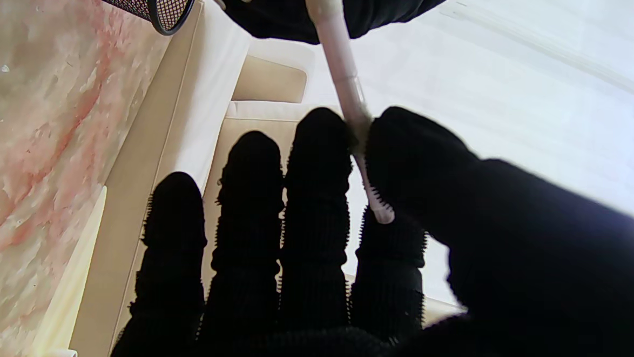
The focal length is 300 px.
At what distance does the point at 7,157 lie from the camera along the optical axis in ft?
0.825

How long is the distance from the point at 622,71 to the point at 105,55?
3.553 ft

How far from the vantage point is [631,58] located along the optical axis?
0.747 metres

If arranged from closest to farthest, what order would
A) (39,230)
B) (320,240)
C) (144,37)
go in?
(320,240)
(39,230)
(144,37)

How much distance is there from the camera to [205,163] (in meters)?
0.493

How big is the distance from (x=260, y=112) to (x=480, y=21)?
1.750ft

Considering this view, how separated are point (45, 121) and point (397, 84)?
1.777 ft

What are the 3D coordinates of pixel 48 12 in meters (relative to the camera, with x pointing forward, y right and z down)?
(0.240, -0.226, -0.140)

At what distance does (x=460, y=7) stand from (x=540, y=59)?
0.221 meters

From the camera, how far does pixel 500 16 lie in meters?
0.675

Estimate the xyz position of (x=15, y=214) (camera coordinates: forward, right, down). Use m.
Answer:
(0.287, -0.307, 0.037)

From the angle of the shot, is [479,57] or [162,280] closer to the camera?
[162,280]

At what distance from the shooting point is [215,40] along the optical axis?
0.537 meters

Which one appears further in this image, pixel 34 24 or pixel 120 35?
pixel 120 35

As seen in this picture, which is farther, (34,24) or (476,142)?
(476,142)

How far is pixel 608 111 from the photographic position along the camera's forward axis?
70.4 cm

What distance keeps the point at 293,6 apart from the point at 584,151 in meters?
0.802

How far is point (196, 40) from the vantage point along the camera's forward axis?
532 millimetres

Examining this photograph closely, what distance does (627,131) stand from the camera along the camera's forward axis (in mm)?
707

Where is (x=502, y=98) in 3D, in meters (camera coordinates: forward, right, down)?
(0.640, 0.396, -0.171)

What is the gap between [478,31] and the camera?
2.154ft

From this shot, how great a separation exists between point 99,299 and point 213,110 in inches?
13.55

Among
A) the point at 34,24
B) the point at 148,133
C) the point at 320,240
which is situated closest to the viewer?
the point at 320,240
